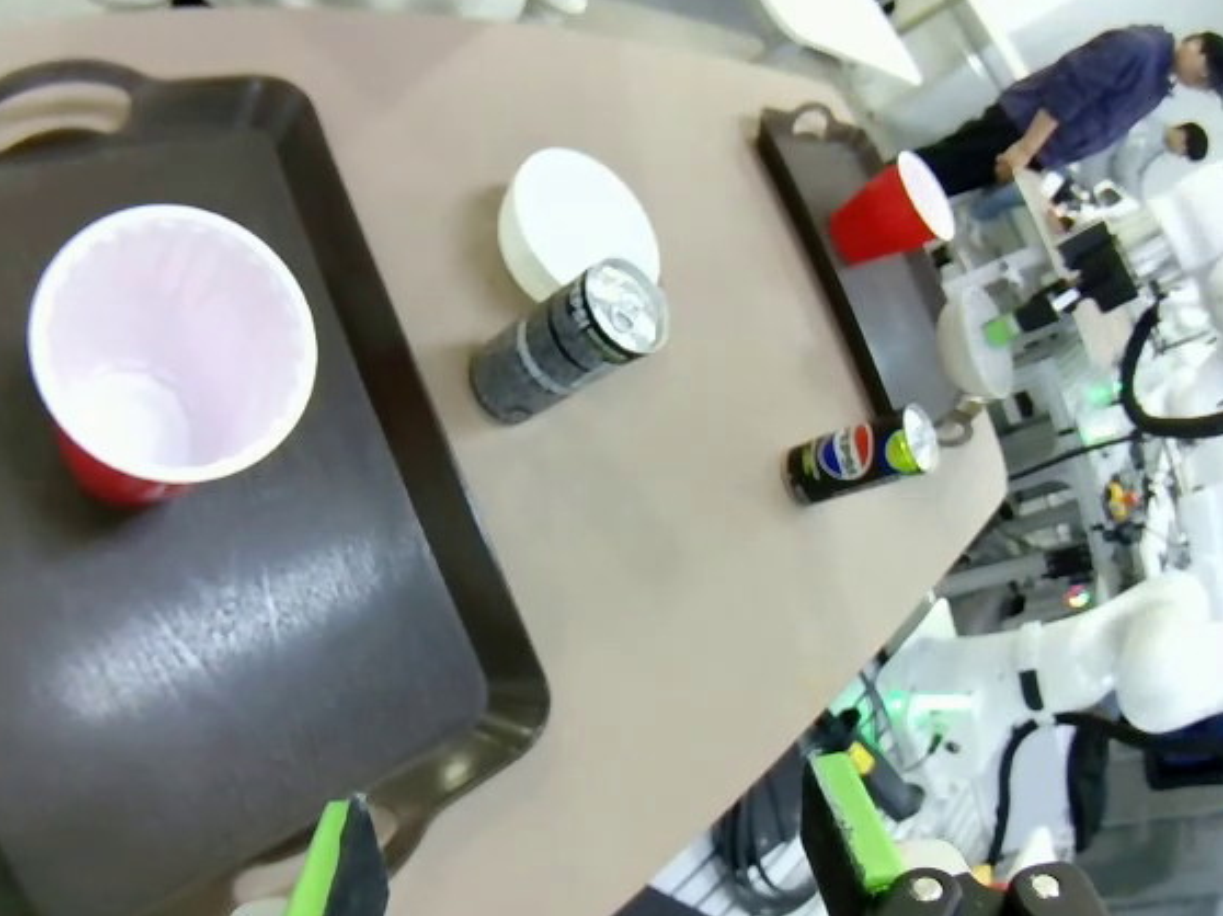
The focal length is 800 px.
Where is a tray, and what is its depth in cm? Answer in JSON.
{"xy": [139, 697], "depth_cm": 29.5}
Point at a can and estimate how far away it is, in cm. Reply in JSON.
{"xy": [606, 321], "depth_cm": 36.3}
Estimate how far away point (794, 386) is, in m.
0.662
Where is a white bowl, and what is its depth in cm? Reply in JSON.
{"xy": [566, 218], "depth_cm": 45.9}
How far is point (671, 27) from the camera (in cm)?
236.0
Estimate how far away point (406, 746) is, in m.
0.366
